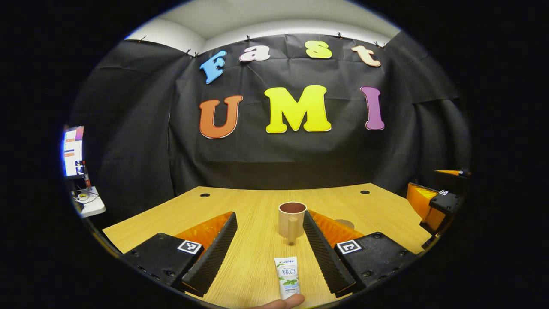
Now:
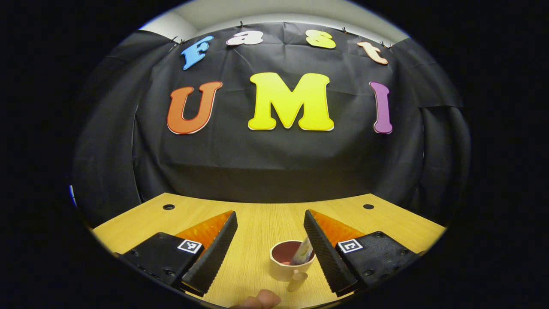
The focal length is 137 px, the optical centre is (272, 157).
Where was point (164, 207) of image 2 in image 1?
[201, 195]
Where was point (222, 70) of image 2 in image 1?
[241, 85]
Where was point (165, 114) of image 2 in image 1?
[197, 122]
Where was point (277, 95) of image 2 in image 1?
[286, 105]
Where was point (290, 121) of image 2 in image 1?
[297, 125]
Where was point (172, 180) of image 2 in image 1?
[205, 174]
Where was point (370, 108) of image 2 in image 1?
[362, 110]
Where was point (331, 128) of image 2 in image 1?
[329, 128]
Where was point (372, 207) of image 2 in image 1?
[368, 192]
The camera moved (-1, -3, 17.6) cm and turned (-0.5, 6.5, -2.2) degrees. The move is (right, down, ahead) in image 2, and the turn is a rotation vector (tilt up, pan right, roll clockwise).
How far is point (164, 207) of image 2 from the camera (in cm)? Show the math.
Same point in image 1: (201, 195)
Lens distortion: too large to triangulate
Depth by eye ≈ 37.1 cm
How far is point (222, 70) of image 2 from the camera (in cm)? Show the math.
Same point in image 1: (241, 85)
Lens distortion: too large to triangulate
Depth by eye ≈ 50.0 cm
